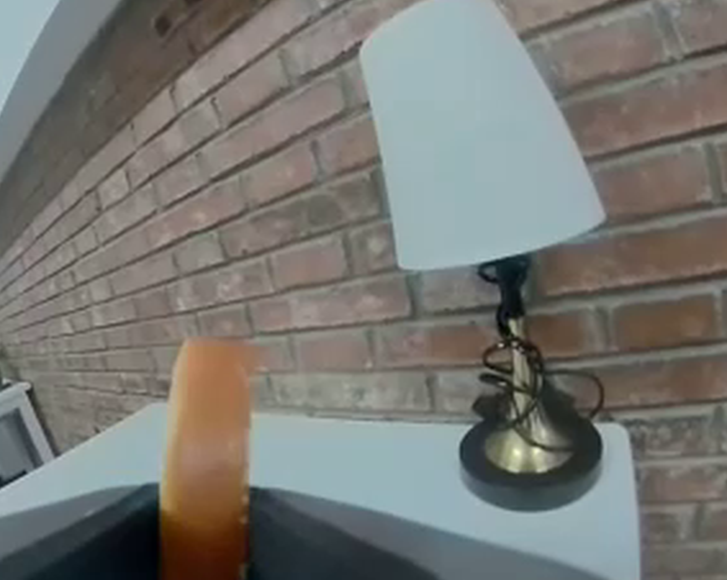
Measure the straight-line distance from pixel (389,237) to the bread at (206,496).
37.4 cm
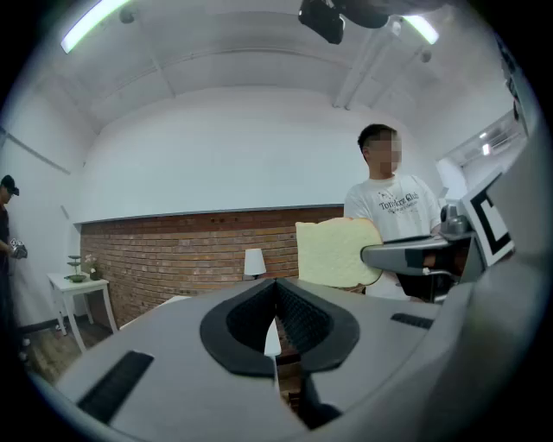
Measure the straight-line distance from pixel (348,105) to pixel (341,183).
127.3 cm
